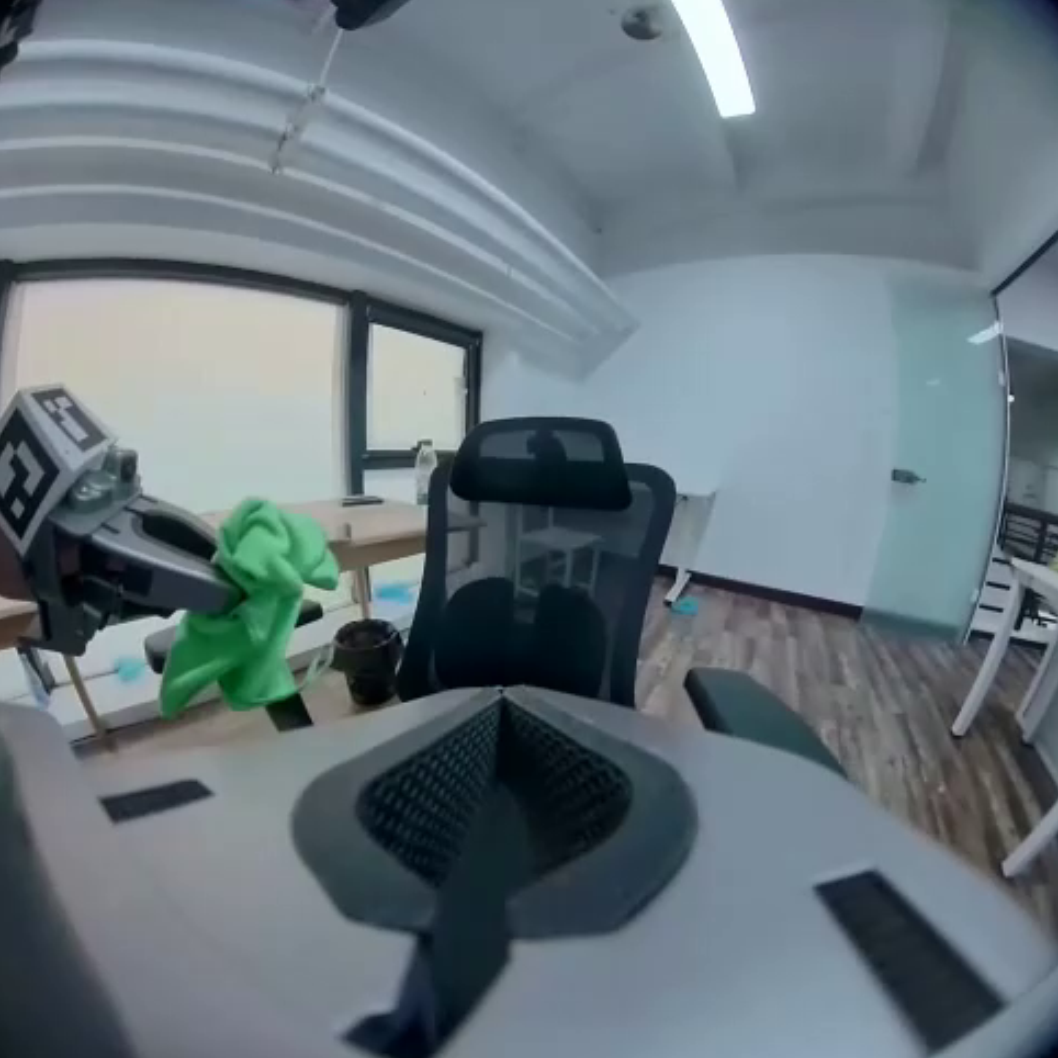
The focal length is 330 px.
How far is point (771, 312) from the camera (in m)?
1.675
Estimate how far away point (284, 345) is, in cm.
137.4
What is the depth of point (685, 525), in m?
2.268
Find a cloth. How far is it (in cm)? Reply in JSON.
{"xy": [273, 554], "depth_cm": 18.3}
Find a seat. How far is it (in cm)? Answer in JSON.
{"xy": [545, 534], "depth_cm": 62.5}
